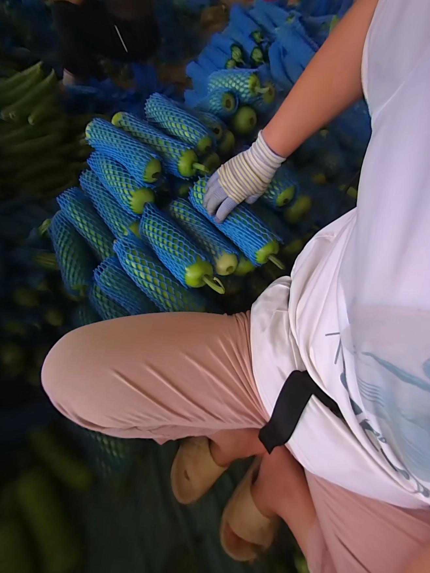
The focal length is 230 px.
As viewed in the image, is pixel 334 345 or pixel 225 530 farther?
pixel 225 530

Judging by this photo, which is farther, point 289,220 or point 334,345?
point 289,220

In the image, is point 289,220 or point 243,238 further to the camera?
point 289,220

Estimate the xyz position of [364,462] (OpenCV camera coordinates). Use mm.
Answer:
(152, 179, 231)

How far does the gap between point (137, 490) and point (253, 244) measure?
1.993 ft

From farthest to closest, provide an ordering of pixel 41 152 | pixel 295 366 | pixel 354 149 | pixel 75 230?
1. pixel 41 152
2. pixel 354 149
3. pixel 75 230
4. pixel 295 366

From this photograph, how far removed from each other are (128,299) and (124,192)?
231mm

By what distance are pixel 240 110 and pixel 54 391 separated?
73.2 centimetres

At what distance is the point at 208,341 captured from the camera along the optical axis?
36.0 centimetres

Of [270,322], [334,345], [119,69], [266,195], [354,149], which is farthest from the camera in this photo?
[119,69]

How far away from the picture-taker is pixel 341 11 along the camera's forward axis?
1267mm

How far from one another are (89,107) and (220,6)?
1.800 m

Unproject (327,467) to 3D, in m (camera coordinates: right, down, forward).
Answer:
(0.126, 0.203, 0.255)

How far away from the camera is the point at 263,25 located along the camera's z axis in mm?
861

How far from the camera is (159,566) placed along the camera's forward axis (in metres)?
0.457

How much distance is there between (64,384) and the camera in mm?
311

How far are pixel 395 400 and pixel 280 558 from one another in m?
0.500

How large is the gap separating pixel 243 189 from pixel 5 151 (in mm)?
1068

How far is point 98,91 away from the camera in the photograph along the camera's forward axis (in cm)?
107.4

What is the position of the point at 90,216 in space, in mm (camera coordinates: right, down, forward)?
(-296, -166, 541)

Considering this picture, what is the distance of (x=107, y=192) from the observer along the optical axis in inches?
21.69

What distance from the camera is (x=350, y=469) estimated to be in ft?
0.791

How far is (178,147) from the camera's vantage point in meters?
0.476
